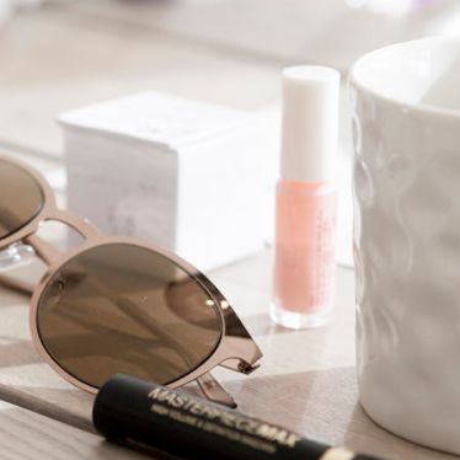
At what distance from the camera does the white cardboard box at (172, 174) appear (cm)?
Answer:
The white cardboard box at (172, 174) sits about 64.1 centimeters away.
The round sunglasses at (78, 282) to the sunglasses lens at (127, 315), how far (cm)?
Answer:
I'd say 1.9 centimeters.
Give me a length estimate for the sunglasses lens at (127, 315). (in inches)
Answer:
Approximately 2.0 inches.
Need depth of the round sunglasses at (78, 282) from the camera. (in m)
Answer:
About 0.602 meters.
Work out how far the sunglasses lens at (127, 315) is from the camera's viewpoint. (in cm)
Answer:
59.3 centimeters from the camera.
